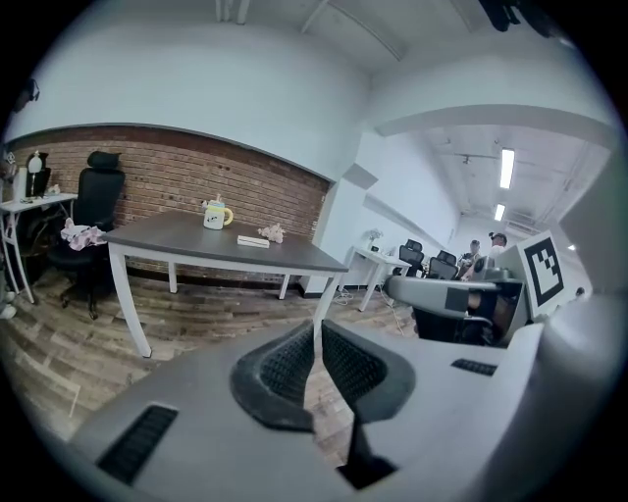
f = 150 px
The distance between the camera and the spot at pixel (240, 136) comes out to 1.0 m.
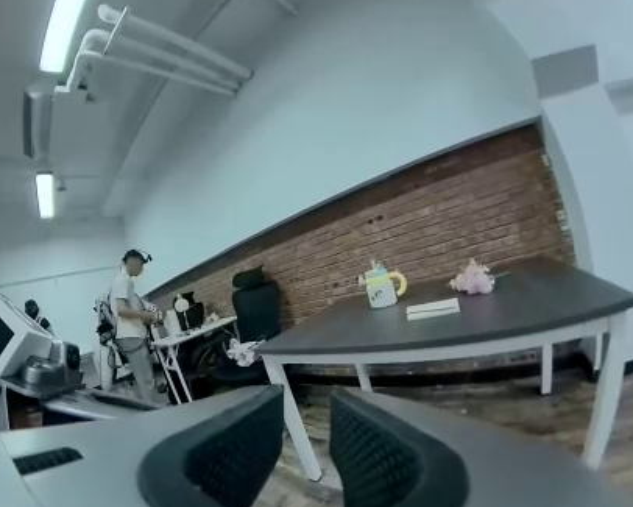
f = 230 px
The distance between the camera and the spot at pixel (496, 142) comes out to 1.1 m.
